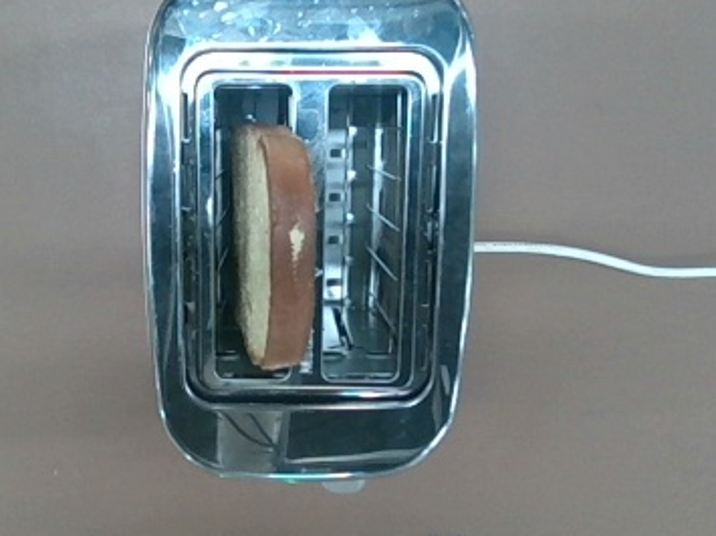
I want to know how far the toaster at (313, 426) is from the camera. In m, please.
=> ~0.381 m
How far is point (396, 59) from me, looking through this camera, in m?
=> ~0.351 m
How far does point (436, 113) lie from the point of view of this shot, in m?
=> ~0.360 m
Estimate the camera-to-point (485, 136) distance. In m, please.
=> ~0.549 m
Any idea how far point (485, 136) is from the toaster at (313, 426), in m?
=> ~0.261 m
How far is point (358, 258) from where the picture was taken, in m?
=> ~0.401 m
